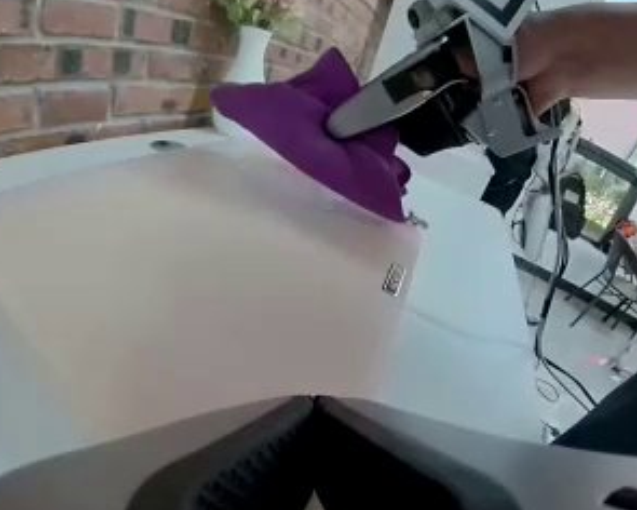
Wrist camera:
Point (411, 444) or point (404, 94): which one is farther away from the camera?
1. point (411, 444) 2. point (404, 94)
2

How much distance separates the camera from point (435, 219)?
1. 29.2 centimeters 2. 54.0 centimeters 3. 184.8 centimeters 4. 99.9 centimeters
2

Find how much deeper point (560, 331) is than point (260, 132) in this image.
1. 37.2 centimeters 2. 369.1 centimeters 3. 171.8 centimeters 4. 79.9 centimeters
3

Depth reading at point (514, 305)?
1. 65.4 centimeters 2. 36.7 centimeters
2

